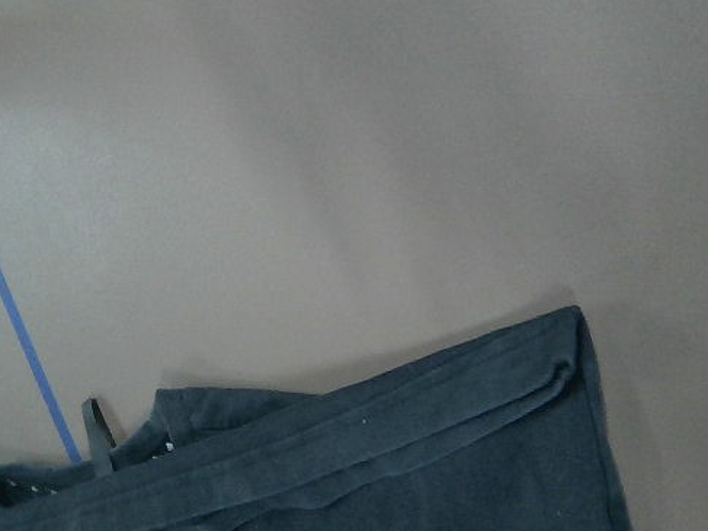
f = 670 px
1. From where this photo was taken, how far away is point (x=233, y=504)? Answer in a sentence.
Looking through the camera, point (x=233, y=504) is about 329 millimetres away.
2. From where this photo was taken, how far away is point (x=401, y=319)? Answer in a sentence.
Looking through the camera, point (x=401, y=319) is about 281 millimetres away.
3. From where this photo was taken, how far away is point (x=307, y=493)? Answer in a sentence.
Looking through the camera, point (x=307, y=493) is about 311 millimetres away.
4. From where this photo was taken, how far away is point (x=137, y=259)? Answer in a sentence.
Looking through the camera, point (x=137, y=259) is about 348 millimetres away.
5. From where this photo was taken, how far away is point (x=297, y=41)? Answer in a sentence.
Looking through the camera, point (x=297, y=41) is about 281 millimetres away.
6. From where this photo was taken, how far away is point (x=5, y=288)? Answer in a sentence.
Looking through the camera, point (x=5, y=288) is about 405 millimetres away.
